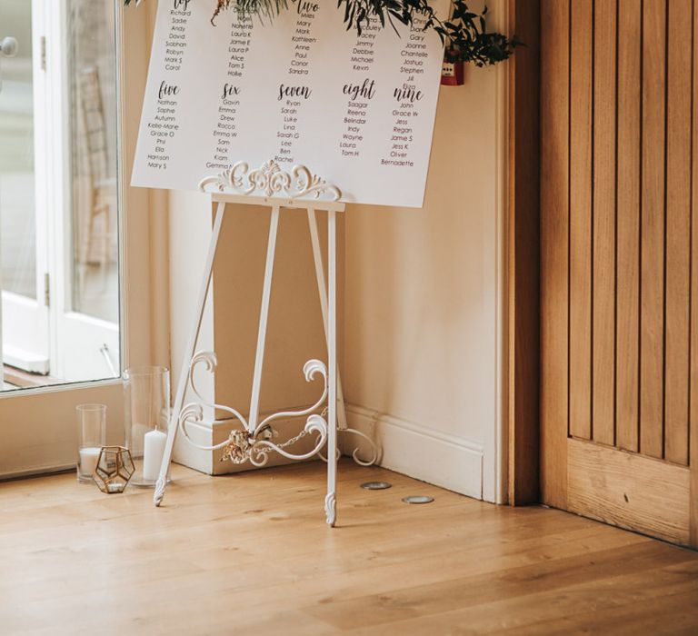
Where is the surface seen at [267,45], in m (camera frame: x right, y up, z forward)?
(-0.22, 0.72, 4.96)

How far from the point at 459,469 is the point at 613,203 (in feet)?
3.42

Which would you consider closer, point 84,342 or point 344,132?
point 344,132

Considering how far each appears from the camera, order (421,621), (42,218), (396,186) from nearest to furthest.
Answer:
(421,621), (396,186), (42,218)

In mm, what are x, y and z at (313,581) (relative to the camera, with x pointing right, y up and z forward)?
(-80, -591, 4180)

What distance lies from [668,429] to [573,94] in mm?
916

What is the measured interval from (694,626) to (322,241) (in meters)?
2.55

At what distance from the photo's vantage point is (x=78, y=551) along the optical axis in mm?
4527

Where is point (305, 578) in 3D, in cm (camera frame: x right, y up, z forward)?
(-10, -59, 422)

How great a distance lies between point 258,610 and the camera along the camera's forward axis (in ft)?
12.8

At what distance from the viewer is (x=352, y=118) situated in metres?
4.83

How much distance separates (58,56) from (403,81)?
1.42 metres

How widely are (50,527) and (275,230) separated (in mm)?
983

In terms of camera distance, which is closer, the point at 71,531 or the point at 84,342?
the point at 71,531

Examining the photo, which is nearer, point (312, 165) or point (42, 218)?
point (312, 165)

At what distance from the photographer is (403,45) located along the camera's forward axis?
15.6ft

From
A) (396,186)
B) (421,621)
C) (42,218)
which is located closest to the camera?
(421,621)

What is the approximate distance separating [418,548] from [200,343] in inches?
57.3

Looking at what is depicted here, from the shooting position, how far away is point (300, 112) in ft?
16.1

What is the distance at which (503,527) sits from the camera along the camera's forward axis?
15.9 ft

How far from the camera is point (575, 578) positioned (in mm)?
4196

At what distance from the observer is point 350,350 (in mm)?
6082

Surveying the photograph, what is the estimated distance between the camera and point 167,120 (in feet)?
16.6
